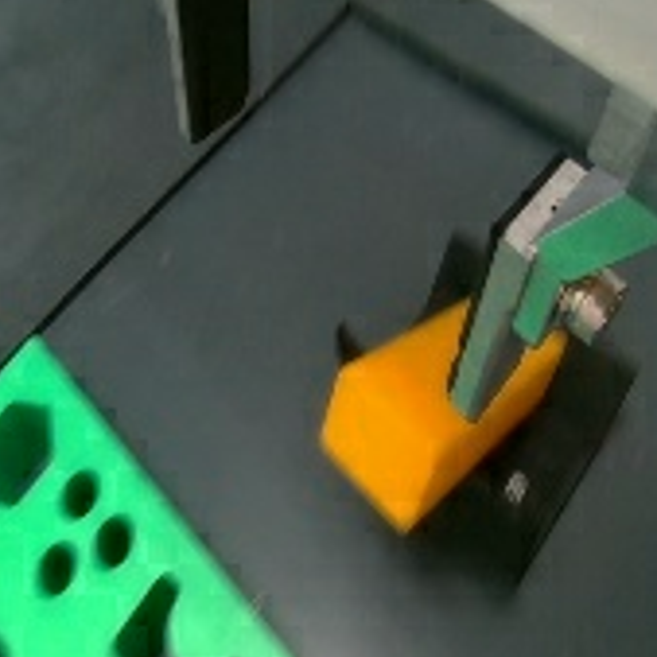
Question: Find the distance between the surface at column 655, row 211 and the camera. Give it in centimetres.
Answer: Close to 9.2 centimetres.

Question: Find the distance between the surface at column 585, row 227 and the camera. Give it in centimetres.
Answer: Close to 9.9 centimetres.

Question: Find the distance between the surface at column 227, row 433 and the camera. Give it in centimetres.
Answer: Close to 38.7 centimetres.

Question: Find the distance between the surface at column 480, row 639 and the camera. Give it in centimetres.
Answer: Close to 31.9 centimetres.

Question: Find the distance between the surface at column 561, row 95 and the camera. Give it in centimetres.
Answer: Close to 44.7 centimetres.

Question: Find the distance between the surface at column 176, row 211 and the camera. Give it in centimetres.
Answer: Close to 47.5 centimetres.

